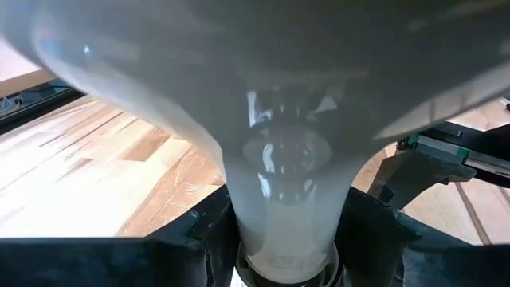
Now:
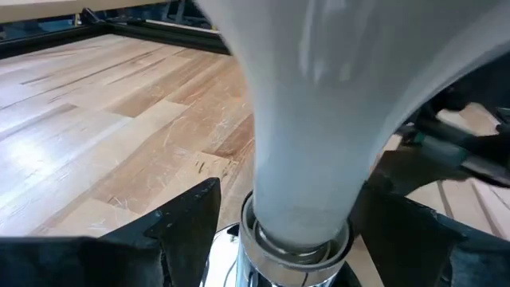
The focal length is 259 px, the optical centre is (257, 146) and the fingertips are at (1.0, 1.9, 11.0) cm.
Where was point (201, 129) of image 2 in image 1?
[208, 162]
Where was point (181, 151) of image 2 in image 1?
[192, 187]
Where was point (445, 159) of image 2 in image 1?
[445, 160]
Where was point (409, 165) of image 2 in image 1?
[407, 169]
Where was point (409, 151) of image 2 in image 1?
[407, 155]
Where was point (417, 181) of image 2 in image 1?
[418, 184]
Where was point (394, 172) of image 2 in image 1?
[392, 178]
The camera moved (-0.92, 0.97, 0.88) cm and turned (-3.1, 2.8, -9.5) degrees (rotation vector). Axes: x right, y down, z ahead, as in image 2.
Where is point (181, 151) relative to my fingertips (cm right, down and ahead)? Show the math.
Same point in image 1: (192, 187)
Lens distortion: small
Corrected for the turn = (192, 187) rotated by (3.1, -2.8, 9.5) degrees = (174, 161)
Parallax in y = 161 - 151 = 10 px
Pixels from centre = 161 - 146 = 15 px
Depth = (focal length * move down - pixels from centre * move ahead) / parallax = (259 * 0.97 - 15 * 0.88) / 10 = (251.23 - 13.2) / 10 = 238.03 / 10 = 23.8 cm
Right of the camera = (x - centre x) * depth / focal length = (181 - 257) * 23.8 / 259 = -7.0 cm
Down from the camera = (y - centre y) * depth / focal length = (151 - 146) * 23.8 / 259 = 0.5 cm
Offset = (right, down, depth) - fingertips = (-7.0, 0.5, 23.8) - (1.0, 1.9, 11.0) = (-8.0, -1.4, 12.8) cm
Between the fingers? no
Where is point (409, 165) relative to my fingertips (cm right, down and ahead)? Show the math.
Same point in image 1: (407, 169)
Lens distortion: small
Corrected for the turn = (407, 169) rotated by (3.1, -2.8, 9.5) degrees = (385, 177)
Parallax in x = 385 - 409 = -24 px
Pixels from centre = 385 - 257 = 128 px
Depth = (focal length * move right - pixels from centre * move ahead) / parallax = (259 * (-0.92) - 128 * 0.88) / (-24) = (-238.28 - 112.64) / (-24) = -350.92 / (-24) = 14.6 cm
Right of the camera = (x - centre x) * depth / focal length = (409 - 257) * 14.6 / 259 = 8.6 cm
Down from the camera = (y - centre y) * depth / focal length = (165 - 146) * 14.6 / 259 = 1.1 cm
Offset = (right, down, depth) - fingertips = (8.6, 1.1, 14.6) - (1.0, 1.9, 11.0) = (7.6, -0.8, 3.6) cm
Between the fingers? no
